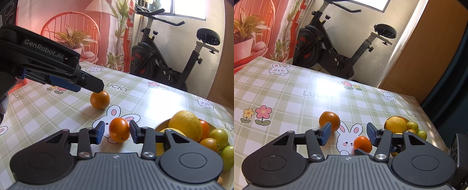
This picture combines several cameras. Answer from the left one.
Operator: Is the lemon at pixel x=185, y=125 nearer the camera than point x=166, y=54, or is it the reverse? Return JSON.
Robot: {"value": "lemon at pixel x=185, y=125"}
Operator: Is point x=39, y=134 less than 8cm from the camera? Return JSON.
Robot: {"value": false}
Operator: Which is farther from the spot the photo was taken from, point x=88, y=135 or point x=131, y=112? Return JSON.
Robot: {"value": "point x=131, y=112"}
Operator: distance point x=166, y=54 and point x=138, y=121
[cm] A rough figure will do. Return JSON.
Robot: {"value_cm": 124}
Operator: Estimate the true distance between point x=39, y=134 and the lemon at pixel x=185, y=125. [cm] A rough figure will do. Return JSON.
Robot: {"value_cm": 25}
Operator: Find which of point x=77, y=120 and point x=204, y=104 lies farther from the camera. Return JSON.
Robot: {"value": "point x=204, y=104"}
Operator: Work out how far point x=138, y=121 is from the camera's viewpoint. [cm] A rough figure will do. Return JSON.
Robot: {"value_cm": 21}
